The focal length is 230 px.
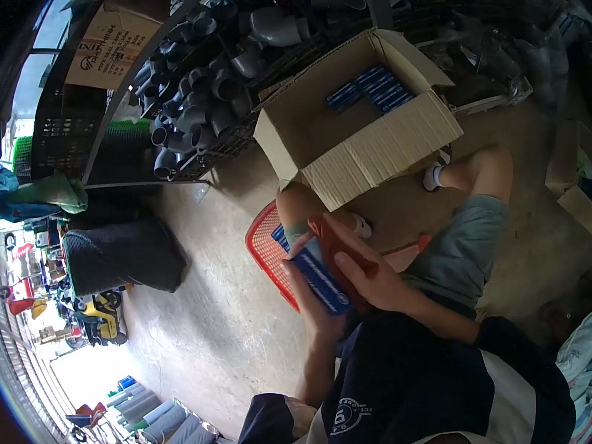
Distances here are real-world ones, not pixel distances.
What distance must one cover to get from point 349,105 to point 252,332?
132.6 centimetres

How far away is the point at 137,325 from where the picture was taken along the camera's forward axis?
213.6 centimetres

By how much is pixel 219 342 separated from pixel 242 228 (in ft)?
3.23

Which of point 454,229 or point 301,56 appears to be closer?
point 454,229

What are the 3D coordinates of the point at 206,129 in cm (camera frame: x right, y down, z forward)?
(-36.3, -36.7, 80.5)

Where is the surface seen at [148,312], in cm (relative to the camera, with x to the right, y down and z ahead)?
(-164.4, 97.6, 197.1)

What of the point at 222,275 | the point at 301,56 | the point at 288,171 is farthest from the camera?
the point at 222,275

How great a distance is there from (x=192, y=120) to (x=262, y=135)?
431 millimetres

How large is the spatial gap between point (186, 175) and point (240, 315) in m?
0.89

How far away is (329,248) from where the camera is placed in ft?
0.94

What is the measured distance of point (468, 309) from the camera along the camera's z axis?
1.141 ft

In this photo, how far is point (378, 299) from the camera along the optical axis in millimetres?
268

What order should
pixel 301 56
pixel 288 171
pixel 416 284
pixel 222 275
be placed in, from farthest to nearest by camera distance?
pixel 222 275 → pixel 301 56 → pixel 288 171 → pixel 416 284

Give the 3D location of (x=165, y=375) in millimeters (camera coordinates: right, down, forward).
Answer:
(-1709, 1907, 2020)

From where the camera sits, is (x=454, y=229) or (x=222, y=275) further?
(x=222, y=275)

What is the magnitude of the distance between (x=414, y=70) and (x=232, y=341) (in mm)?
1759

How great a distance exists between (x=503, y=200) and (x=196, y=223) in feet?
5.13

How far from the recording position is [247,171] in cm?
120.5

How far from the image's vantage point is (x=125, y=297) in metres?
2.20

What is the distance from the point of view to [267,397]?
30.2cm

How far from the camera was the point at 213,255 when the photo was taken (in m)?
1.37

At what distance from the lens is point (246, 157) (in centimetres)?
116.6
